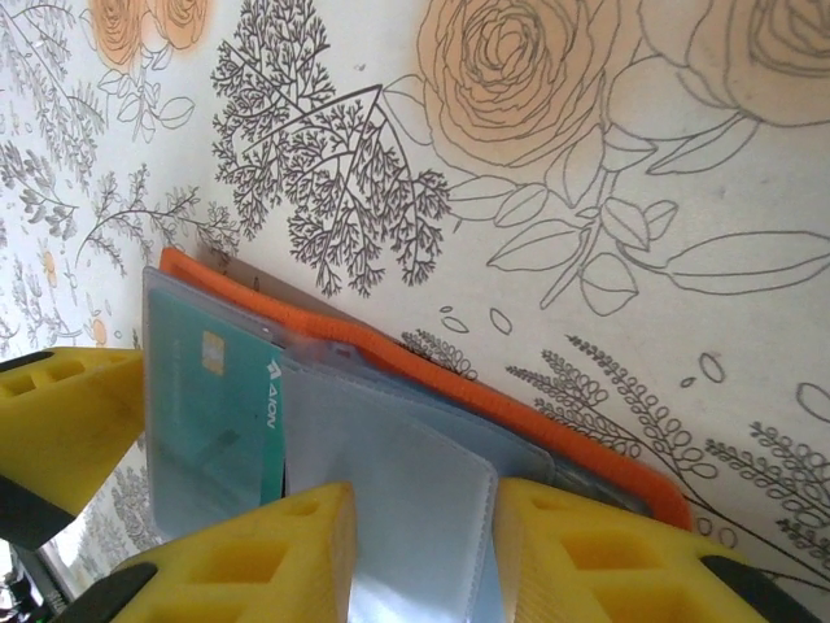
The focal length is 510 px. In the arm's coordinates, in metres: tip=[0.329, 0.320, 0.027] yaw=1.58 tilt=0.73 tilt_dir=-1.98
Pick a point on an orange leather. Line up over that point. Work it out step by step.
Orange leather: pixel (629, 474)
Going straight down, the gripper lands at: (433, 498)
Gap right in the image ~ 0.032 m
Gap up in the image ~ 0.011 m
Image right, in the arm's axes = (cos(yaw), sin(yaw)) = (cos(1.58), sin(1.58)) = (-0.009, 1.000)
Image up, in the arm's axes = (-sin(yaw), cos(yaw)) = (-1.000, -0.009)
Move = gap right * image right + gap up * image up = 0.032 * (-0.009, 1.000) + 0.011 * (-1.000, -0.009) = (-0.011, 0.032) m
Target = tip + move = (0.329, 0.320) + (-0.011, 0.032) = (0.318, 0.352) m
Distance to move = sqrt((-0.011)**2 + 0.032**2) = 0.034 m
Lined up to begin with (within 0.02 m)? 0.034 >= 0.02, so no
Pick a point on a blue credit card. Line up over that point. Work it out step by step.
Blue credit card: pixel (214, 375)
Going straight down, the gripper lands at: (433, 498)
Gap right in the image ~ -0.069 m
Gap up in the image ~ 0.014 m
Image right, in the arm's axes = (cos(yaw), sin(yaw)) = (cos(1.58), sin(1.58)) = (-0.009, 1.000)
Image up, in the arm's axes = (-sin(yaw), cos(yaw)) = (-1.000, -0.009)
Move = gap right * image right + gap up * image up = -0.069 * (-0.009, 1.000) + 0.014 * (-1.000, -0.009) = (-0.013, -0.069) m
Target = tip + move = (0.329, 0.320) + (-0.013, -0.069) = (0.316, 0.251) m
Distance to move = sqrt((-0.013)**2 + (-0.069)**2) = 0.070 m
Lined up to begin with (within 0.02 m)? 0.070 >= 0.02, so no
